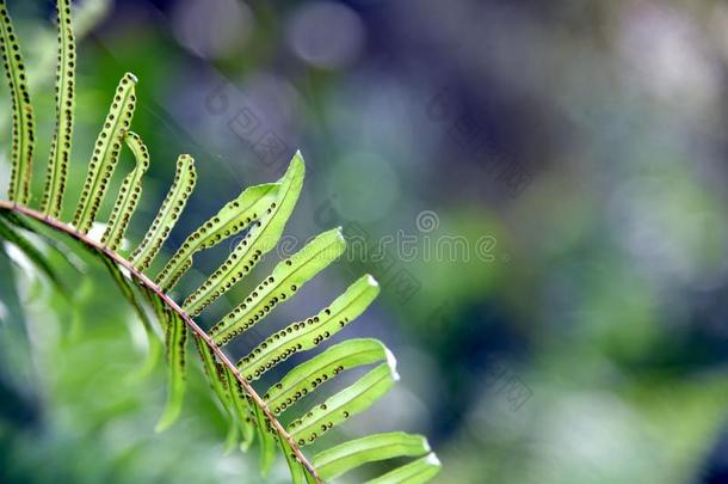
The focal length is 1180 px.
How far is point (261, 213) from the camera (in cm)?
31.4
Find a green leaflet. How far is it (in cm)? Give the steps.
Location: (252, 242)
Edges: (193, 316), (304, 165)
Size in the image = sqrt((304 - 193)**2 + (316 - 165)**2) = 187 px
Actual size ~ 5.0 cm
Distance from the camera = focal length * actual size / size in the image = 1180 * 5.0 / 187 = 31.6 cm
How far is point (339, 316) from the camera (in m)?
0.313
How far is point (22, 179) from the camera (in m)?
0.305
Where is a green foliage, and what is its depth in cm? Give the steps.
Location: (106, 153)
Edges: (80, 231), (133, 74)
Size in the image = sqrt((133 - 80)**2 + (231 - 74)**2) = 166 px
Actual size ~ 4.4 cm
Distance from the camera = focal length * actual size / size in the image = 1180 * 4.4 / 166 = 31.3 cm
